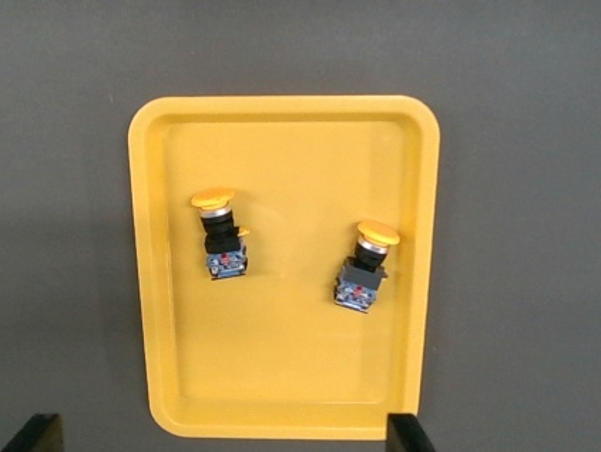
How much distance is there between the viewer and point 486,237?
532mm

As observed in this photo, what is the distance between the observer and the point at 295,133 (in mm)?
500

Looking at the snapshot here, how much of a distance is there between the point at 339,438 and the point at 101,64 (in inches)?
16.71

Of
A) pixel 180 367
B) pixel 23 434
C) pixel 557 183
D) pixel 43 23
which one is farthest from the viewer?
pixel 180 367

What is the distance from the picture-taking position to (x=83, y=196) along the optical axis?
510 mm

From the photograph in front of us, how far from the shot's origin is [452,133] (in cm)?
50.6

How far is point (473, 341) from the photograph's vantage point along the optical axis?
1.837 feet

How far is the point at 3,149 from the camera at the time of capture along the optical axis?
0.495 metres

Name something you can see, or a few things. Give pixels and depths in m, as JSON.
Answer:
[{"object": "yellow tray", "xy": [275, 351], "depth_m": 0.555}]

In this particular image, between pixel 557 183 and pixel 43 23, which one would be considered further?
pixel 557 183

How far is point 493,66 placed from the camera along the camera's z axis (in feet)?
1.614

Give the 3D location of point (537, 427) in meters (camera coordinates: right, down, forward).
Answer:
(0.244, 0.209, 0.587)

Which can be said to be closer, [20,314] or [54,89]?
[54,89]

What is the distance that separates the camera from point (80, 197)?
1.674 feet

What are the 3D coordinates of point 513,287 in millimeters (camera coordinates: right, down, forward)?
(203, 59, 546)

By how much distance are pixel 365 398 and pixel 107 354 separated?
0.888 feet

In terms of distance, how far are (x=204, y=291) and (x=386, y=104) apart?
243 millimetres

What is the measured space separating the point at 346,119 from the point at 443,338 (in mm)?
238
